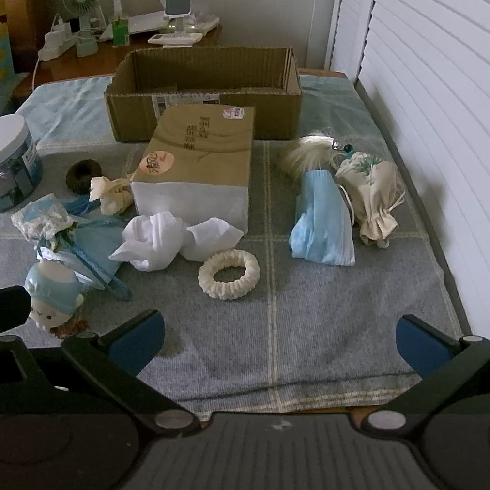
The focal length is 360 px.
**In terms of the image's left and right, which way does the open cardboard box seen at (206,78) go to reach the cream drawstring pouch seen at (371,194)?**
Right

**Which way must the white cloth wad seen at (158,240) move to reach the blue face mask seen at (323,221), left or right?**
Right

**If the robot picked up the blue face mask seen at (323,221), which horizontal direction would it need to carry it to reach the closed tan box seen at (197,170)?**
Left

